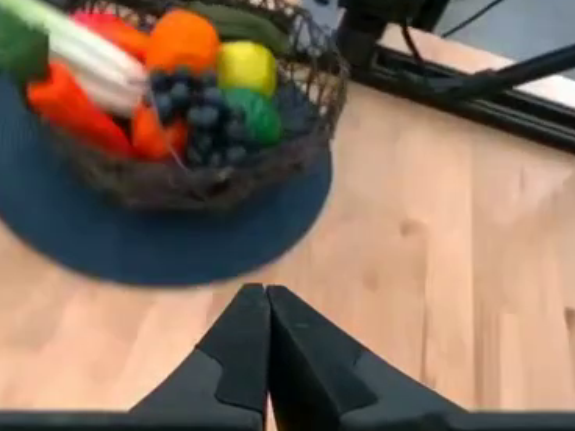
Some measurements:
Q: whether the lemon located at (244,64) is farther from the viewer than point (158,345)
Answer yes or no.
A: yes
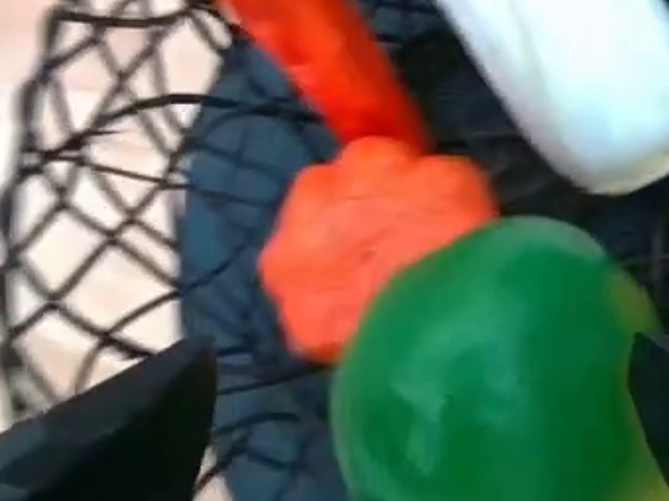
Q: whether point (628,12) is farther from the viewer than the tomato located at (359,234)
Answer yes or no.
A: no
